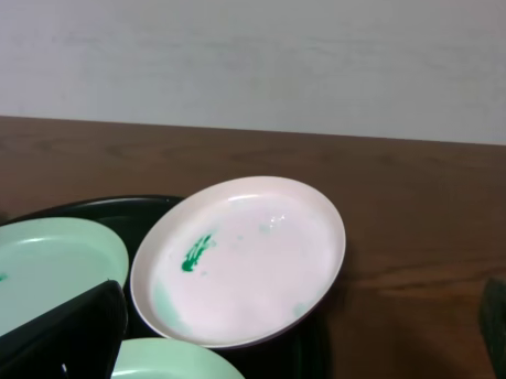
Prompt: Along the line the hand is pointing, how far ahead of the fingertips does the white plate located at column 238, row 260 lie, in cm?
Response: Around 18.4 cm.

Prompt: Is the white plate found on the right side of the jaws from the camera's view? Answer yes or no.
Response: No.

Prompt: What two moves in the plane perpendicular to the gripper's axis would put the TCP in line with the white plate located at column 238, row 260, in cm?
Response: 5.1 cm left, then 12.4 cm down.

